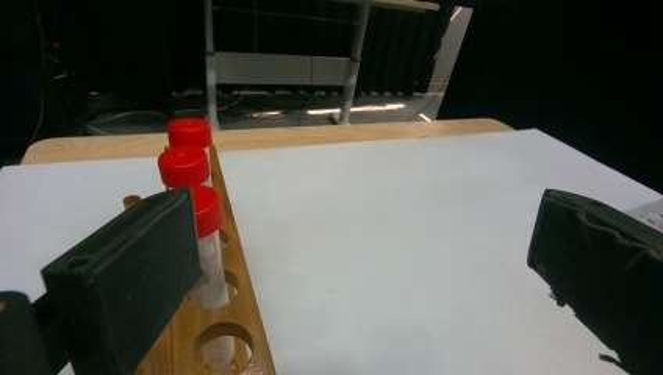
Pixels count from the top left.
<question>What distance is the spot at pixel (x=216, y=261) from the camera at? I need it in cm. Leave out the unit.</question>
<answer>13.4</answer>
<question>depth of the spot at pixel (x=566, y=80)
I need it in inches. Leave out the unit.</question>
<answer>42.6</answer>
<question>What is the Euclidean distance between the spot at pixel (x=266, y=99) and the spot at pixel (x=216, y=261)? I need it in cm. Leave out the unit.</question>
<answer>215.5</answer>
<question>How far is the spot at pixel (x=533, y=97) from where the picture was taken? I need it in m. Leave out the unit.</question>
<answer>1.218</answer>
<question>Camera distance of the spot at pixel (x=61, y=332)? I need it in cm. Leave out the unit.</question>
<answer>5.6</answer>
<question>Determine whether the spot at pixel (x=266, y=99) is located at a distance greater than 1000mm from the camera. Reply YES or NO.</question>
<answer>YES</answer>
